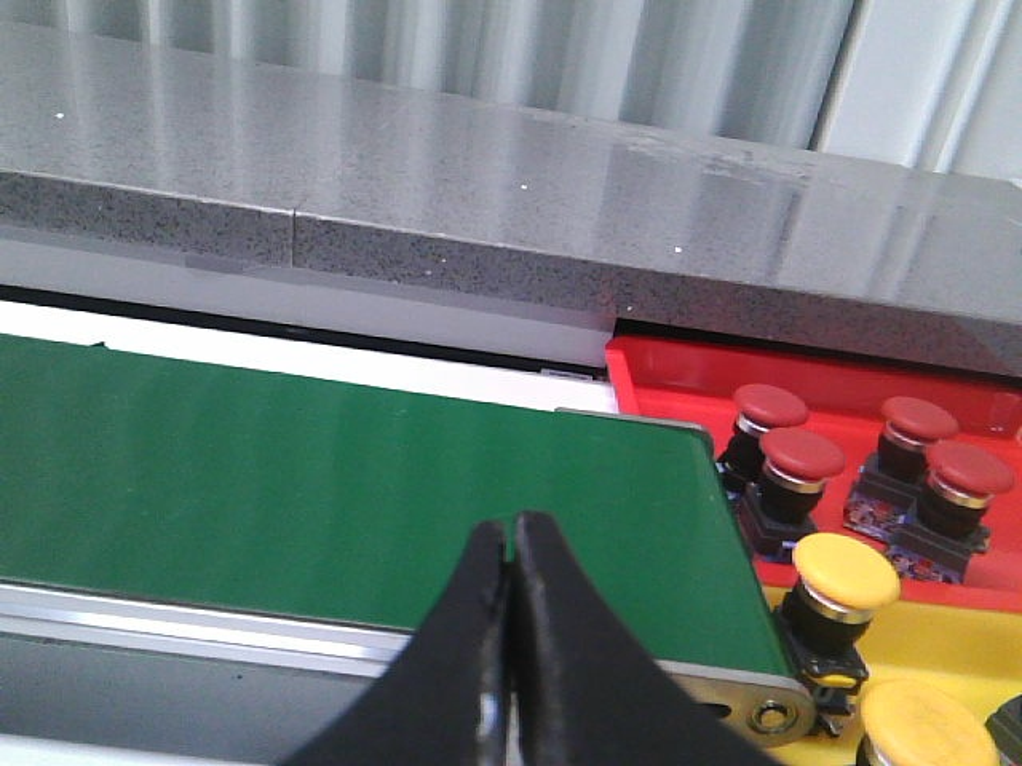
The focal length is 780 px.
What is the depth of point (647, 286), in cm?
52.2
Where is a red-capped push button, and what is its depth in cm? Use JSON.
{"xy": [917, 422], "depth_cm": 41.2}
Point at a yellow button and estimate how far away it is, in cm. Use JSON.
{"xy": [835, 565], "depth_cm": 29.6}
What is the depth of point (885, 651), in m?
0.358
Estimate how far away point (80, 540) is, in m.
0.261
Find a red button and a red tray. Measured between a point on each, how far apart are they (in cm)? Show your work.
Red button: pixel (768, 406), depth: about 40.4 cm
Red tray: pixel (665, 379), depth: about 56.1 cm
Offset in the image plane: about 2.4 cm
Depth offset = 56.1 - 40.4 = 15.7 cm
Straight-line distance = sqrt(offset in the image plane^2 + depth offset^2) = sqrt(2.4^2 + 15.7^2) = 15.9 cm
